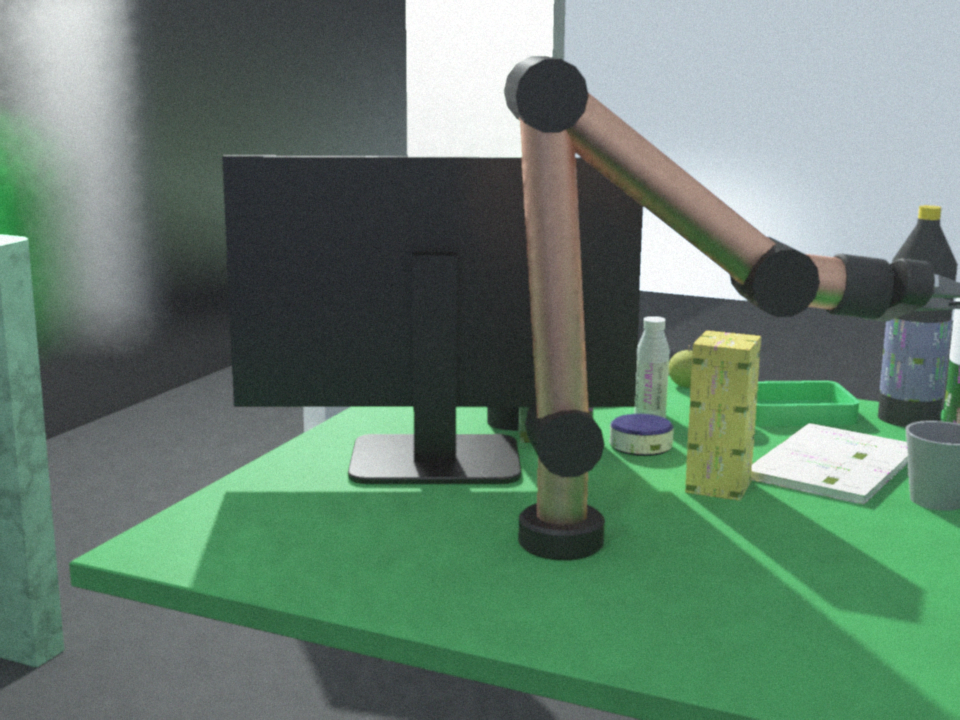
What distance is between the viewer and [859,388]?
4938 millimetres

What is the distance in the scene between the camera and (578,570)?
1.356 meters

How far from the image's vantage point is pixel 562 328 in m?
1.326

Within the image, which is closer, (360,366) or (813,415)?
(360,366)

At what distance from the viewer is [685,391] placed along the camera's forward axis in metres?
1.990

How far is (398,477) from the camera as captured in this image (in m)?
1.593

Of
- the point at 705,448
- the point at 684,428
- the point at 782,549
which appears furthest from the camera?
the point at 684,428

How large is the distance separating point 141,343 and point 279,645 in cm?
203.4

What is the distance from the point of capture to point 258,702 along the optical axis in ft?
8.821

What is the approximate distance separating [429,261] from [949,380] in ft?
2.185

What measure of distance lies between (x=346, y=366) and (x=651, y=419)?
0.425 metres

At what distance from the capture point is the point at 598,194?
1582 millimetres

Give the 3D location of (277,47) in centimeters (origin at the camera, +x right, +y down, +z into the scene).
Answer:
(-82.5, -127.3, 520.1)

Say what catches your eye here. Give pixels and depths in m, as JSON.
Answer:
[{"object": "book", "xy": [832, 463], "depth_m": 1.645}, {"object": "can", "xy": [641, 434], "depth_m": 1.690}]

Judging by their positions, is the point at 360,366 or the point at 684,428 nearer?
the point at 360,366

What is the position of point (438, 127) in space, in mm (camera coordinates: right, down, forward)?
(-155, -870, 4777)

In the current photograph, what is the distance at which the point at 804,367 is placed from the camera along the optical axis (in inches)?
205.55

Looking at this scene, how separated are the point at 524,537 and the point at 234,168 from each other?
0.579 meters
